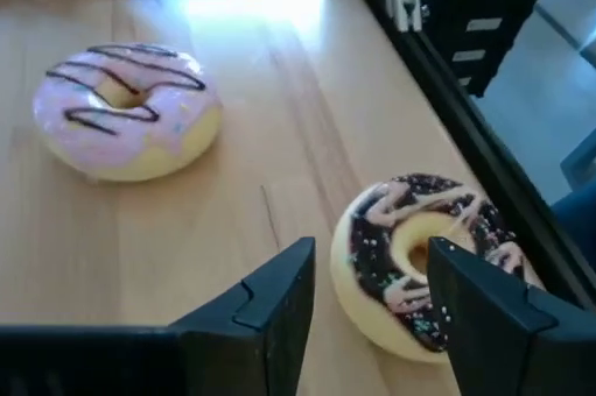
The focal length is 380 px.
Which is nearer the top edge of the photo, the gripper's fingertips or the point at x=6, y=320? the gripper's fingertips
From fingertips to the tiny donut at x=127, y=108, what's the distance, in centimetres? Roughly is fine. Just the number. 14
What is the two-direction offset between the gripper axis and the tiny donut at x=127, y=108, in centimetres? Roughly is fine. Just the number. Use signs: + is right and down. -11, -3
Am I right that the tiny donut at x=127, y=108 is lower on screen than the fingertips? no
